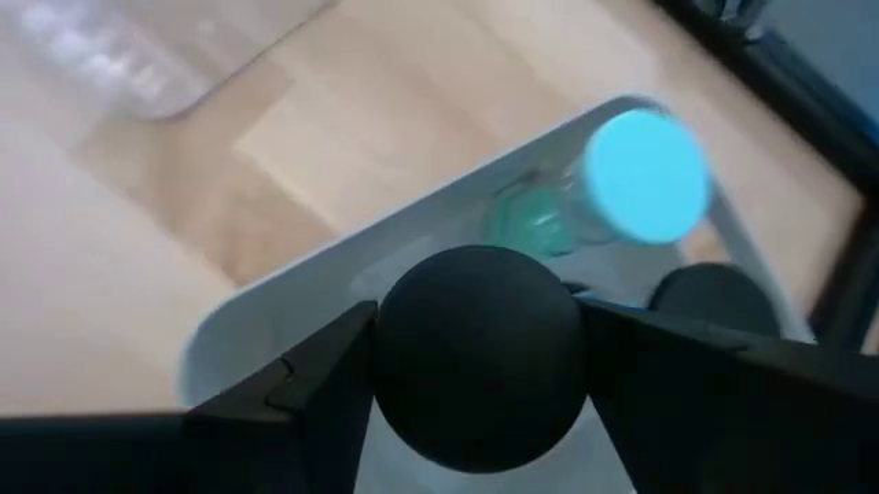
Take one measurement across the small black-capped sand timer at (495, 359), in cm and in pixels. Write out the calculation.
Actual span ≈ 4.4 cm
Endpoints: (374, 359), (585, 359)
Apparent span = 585 − 374 = 211 px
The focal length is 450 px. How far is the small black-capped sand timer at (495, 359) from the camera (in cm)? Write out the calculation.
Depth = focal length × actual span / apparent span = 450 × 4.4 / 211 = 9.4 cm
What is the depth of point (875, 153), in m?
0.280
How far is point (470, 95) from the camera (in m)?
0.244
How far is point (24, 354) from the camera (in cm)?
17.9
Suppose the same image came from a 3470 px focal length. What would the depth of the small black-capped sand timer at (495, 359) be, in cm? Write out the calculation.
Depth = focal length × actual span / apparent span = 3470 × 4.4 / 211 = 72.4 cm
